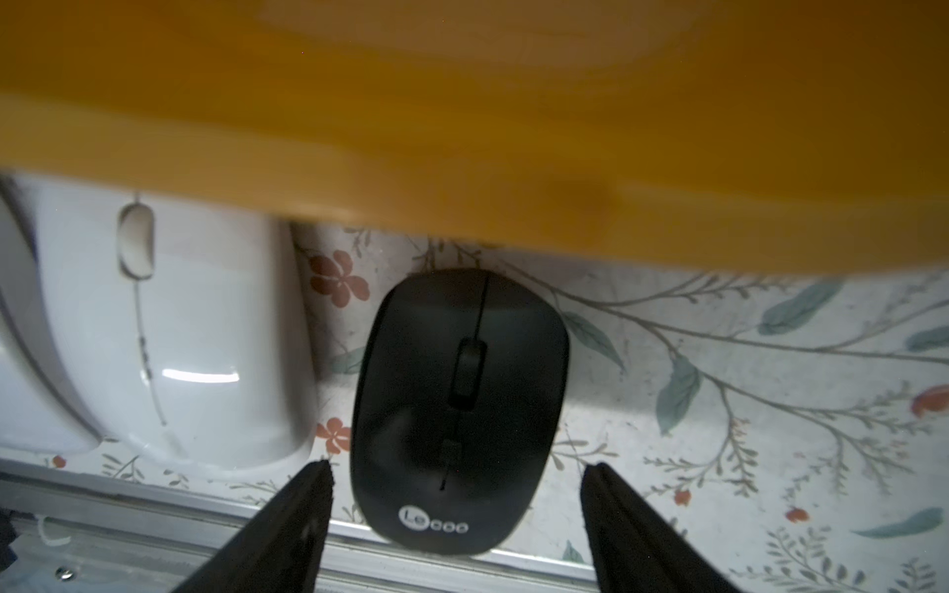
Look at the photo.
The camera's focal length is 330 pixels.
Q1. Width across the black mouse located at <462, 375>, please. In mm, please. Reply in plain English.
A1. Probably around 57 millimeters.

